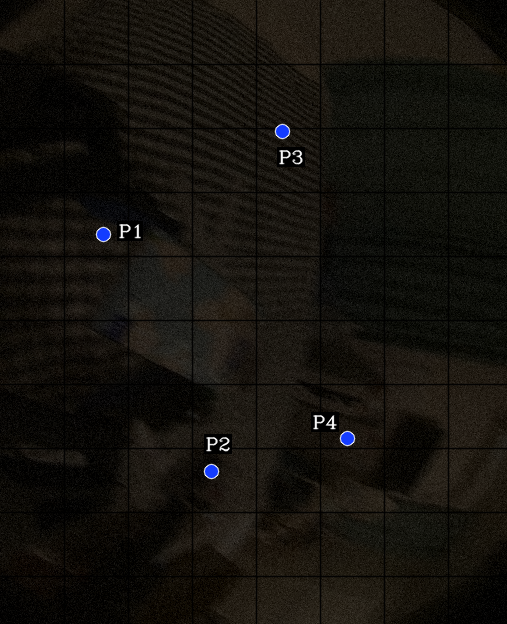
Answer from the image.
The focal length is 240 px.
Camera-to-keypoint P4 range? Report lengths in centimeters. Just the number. 141
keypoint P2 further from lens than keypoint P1 Yes
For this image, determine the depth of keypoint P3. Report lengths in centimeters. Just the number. 32
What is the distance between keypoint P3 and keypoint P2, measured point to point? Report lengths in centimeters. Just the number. 54
